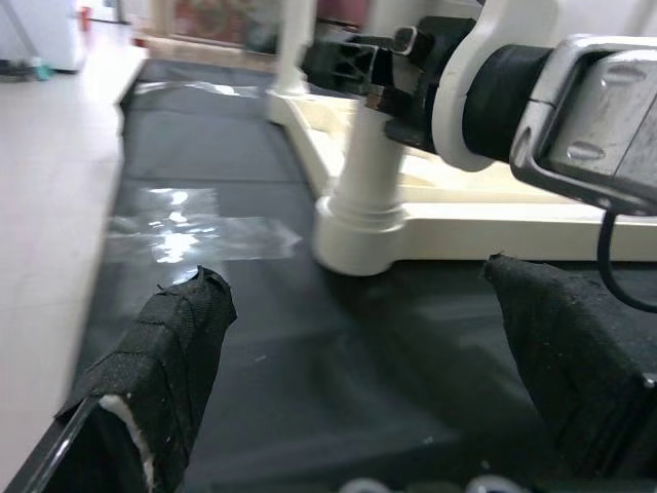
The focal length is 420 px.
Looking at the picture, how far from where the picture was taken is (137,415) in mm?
60

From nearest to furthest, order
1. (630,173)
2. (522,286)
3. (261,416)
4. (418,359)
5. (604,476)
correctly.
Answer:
(604,476)
(522,286)
(630,173)
(261,416)
(418,359)

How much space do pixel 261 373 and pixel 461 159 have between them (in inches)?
5.22

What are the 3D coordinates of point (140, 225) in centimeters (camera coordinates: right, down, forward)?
(-13.5, -1.0, 28.5)

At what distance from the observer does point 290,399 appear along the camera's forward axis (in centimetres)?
18.7

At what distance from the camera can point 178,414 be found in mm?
72

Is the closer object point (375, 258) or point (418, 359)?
point (418, 359)

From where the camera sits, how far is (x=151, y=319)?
75mm

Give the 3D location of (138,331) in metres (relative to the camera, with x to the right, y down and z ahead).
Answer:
(-0.034, 0.016, 0.072)

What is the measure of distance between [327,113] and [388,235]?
0.962ft

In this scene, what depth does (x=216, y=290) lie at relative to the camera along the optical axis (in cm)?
9.5

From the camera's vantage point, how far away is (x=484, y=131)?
15.7 centimetres

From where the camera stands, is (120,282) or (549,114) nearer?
(549,114)

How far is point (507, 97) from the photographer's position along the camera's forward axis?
14.8cm

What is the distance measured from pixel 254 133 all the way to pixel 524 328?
443 millimetres

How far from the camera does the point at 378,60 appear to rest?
0.567ft

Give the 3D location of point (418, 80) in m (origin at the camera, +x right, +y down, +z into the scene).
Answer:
(0.035, -0.068, 0.175)

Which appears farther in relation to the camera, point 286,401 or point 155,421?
point 286,401

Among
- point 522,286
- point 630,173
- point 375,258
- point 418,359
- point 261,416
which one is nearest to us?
point 522,286

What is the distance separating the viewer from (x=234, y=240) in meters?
0.29

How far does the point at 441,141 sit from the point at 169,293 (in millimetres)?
122

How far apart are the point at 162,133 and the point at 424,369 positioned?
36.9cm

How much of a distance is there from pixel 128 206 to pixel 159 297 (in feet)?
0.83
